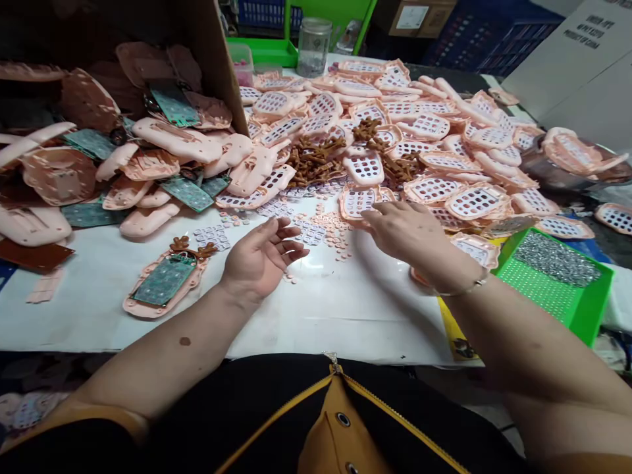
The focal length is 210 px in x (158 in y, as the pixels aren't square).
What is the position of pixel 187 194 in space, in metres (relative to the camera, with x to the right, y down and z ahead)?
(-0.192, -0.084, 0.298)

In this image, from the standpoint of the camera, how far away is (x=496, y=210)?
37.8cm

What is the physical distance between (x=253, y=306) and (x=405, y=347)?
21.9 centimetres

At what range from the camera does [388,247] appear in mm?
297

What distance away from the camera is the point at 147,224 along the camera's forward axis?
0.907 ft

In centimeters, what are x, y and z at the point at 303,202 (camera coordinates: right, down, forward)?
(-2.3, -8.2, 37.0)

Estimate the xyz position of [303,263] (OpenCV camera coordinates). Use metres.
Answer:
(-0.019, 0.053, 0.315)

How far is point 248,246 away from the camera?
0.667 ft

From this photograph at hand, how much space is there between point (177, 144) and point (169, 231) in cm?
16.4

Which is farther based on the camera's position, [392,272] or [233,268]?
[392,272]

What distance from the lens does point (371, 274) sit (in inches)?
13.01

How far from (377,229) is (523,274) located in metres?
0.26

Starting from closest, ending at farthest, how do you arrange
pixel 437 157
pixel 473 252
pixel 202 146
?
pixel 202 146, pixel 473 252, pixel 437 157

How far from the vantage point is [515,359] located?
20.6 centimetres

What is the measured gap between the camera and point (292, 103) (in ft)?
1.23

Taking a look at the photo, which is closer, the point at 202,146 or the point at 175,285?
the point at 175,285

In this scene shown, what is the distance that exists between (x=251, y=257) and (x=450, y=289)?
21.9 cm

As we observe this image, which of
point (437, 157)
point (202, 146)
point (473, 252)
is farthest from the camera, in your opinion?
point (437, 157)

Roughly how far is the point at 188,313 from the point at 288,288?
12.8 cm

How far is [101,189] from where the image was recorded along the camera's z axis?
28.4cm

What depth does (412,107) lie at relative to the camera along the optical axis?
41.0cm

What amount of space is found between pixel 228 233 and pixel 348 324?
245mm
